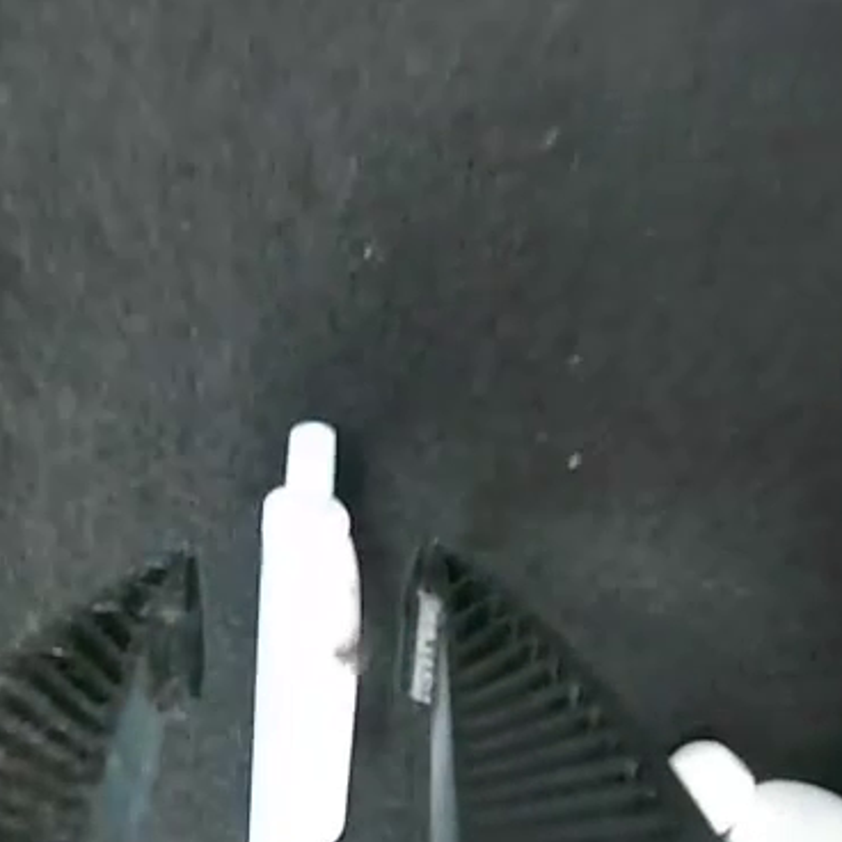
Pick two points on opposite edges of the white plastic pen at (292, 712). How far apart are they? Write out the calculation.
True size ≈ 1.2 cm
Edge pixels: (255, 711), (353, 716)
Size in pixels = √((353 - 255)² + (716 - 711)²) = 98 px
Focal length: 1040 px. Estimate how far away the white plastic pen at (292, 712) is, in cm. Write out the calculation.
Depth = focal length × true size / size in pixels = 1040 × 1.2 / 98 = 12.7 cm
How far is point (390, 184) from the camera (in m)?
0.12
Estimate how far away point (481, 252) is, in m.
0.12
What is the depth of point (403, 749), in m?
0.15
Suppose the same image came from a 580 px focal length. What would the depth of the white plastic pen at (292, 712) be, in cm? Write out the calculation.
Depth = focal length × true size / size in pixels = 580 × 1.2 / 98 = 7.1 cm
